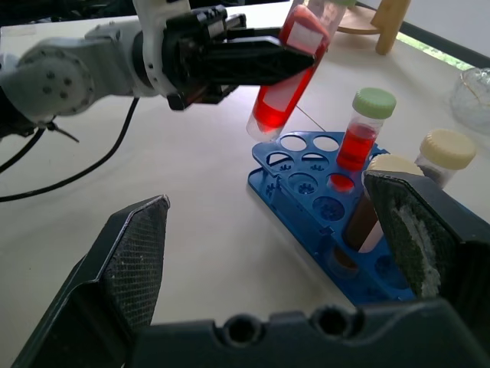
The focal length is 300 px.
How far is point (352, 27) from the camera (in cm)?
59.9
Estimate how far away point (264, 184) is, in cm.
32.6
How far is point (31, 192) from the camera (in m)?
0.282
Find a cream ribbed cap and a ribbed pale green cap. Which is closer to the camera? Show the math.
Cream ribbed cap: at (448, 149), depth ≈ 20.5 cm
Ribbed pale green cap: at (373, 103), depth ≈ 24.1 cm
Depths: 20.5 < 24.1
Answer: cream ribbed cap
